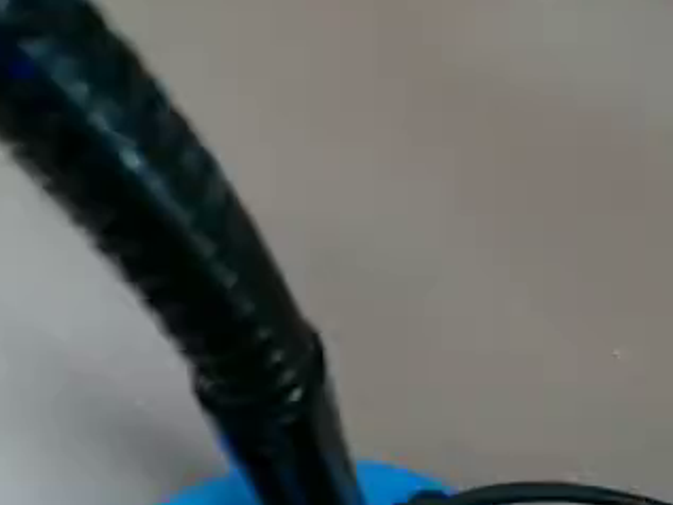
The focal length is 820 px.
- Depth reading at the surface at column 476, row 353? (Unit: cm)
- 19.8 centimeters
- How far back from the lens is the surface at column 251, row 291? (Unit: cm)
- 6.3 centimeters
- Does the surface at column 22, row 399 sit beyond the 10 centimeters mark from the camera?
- yes
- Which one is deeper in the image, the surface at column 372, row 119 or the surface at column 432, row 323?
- the surface at column 372, row 119
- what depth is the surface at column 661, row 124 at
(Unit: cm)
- 22.6 centimeters
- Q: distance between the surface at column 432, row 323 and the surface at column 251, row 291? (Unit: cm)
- 14.6 centimeters
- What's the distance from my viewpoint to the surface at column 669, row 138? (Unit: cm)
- 22.2 centimeters
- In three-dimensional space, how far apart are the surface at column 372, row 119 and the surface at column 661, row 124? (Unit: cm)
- 8.4 centimeters
